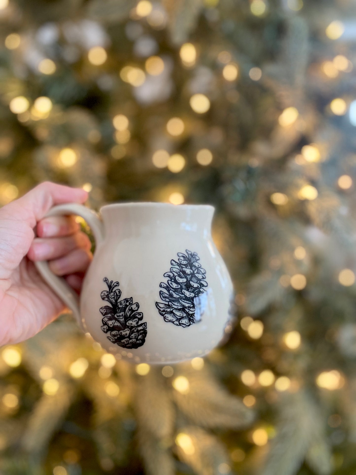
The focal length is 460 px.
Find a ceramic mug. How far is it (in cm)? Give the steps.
Pixel: (150, 281)
Edges: (63, 204), (215, 345)
Apparent size = √((215 - 63)² + (345 - 204)²) = 207 px
Real size ≈ 12.9 cm
Distance from the camera = focal length × real size / apparent size = 460 × 12.9 / 207 = 28.7 cm
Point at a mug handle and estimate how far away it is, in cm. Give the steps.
Pixel: (59, 280)
Edges: (79, 204), (80, 327)
Apparent size = √((80 - 79)² + (327 - 204)²) = 123 px
Real size ≈ 8.5 cm
Distance from the camera = focal length × real size / apparent size = 460 × 8.5 / 123 = 31.8 cm
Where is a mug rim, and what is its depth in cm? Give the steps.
Pixel: (155, 205)
Edges: (103, 205), (214, 207)
Apparent size = √((214 - 103)² + (207 - 205)²) = 111 px
Real size ≈ 6.9 cm
Distance from the camera = focal length × real size / apparent size = 460 × 6.9 / 111 = 28.6 cm
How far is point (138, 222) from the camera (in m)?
0.287
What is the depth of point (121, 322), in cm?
27.5
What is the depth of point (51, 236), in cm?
32.0
